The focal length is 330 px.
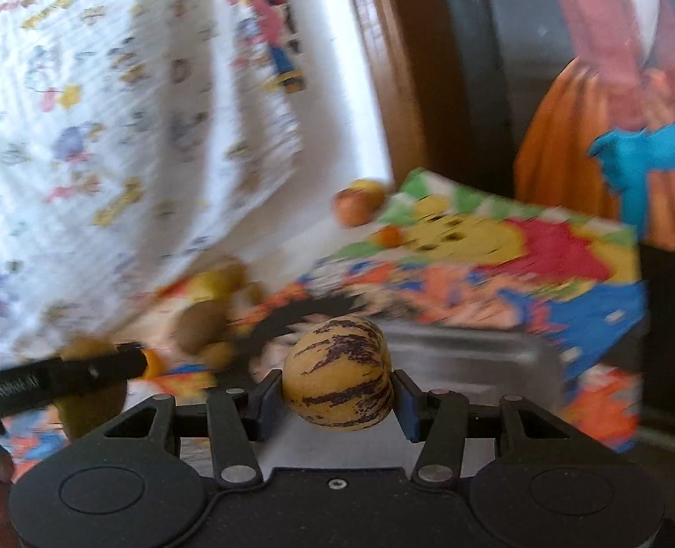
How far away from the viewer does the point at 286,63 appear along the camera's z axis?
0.458m

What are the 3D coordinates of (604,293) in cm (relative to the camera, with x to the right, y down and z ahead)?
(21.6, 1.2, 20.8)

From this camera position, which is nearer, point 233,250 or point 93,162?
point 93,162

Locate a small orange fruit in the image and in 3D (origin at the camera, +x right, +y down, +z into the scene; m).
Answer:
(390, 236), at (0.069, -0.050, 0.435)

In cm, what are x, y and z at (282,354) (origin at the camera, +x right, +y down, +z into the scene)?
(-5.1, 7.3, 29.8)

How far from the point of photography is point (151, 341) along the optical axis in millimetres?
360

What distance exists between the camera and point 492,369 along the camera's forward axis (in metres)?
0.218

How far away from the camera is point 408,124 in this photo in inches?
19.99

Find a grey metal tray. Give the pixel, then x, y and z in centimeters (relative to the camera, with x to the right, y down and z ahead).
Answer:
(469, 360), at (10.0, 6.4, 23.5)

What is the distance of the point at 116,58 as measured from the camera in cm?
25.8

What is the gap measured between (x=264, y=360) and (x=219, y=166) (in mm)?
262

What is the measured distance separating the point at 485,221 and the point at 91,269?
0.516 metres

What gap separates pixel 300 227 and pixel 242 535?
53.1 cm

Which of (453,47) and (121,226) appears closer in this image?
(121,226)

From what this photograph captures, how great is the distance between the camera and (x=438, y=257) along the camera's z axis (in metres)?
0.389

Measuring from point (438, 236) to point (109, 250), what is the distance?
16.40 inches

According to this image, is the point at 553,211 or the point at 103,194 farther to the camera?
the point at 553,211

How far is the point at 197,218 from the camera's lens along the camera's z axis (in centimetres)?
40.6

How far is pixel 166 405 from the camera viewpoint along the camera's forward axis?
0.258 feet
